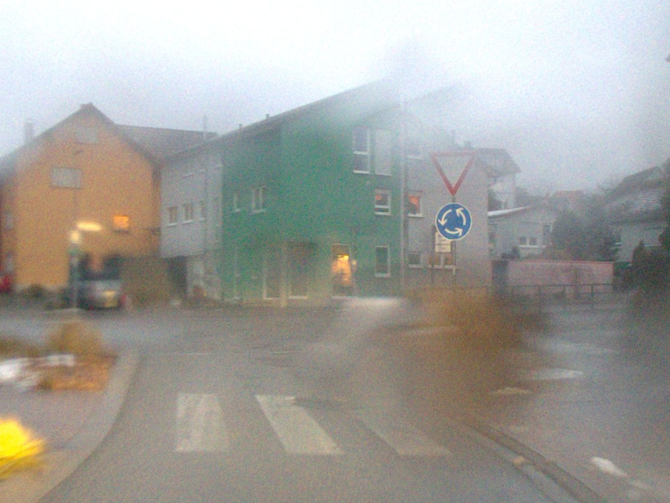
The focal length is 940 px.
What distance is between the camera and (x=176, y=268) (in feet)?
152

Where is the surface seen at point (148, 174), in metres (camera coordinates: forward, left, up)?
(59.91, 11.95, 4.71)

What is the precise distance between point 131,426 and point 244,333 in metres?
16.4

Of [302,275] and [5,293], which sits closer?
[302,275]

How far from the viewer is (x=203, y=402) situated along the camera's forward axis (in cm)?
1120

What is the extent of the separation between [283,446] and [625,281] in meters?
22.1

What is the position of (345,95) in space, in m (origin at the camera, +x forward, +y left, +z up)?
(45.16, -0.46, 7.05)

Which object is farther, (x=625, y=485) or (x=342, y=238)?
(x=342, y=238)

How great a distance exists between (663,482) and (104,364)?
8739 mm

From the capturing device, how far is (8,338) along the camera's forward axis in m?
14.0

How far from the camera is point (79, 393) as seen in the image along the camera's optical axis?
1202 centimetres

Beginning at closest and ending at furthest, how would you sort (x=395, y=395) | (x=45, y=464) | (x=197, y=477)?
(x=45, y=464), (x=197, y=477), (x=395, y=395)

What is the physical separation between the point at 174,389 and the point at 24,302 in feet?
152

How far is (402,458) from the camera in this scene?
8.24 m

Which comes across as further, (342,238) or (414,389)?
(342,238)

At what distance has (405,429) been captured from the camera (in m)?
9.61

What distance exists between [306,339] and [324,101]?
74.3 ft

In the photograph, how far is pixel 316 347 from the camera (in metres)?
21.0

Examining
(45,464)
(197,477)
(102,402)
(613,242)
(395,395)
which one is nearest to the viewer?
(45,464)

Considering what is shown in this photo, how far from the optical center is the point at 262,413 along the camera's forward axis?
1063cm

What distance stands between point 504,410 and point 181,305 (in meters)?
35.8

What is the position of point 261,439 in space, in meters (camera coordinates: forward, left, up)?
(8.85, 0.69, -1.69)

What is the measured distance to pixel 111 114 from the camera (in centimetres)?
5817
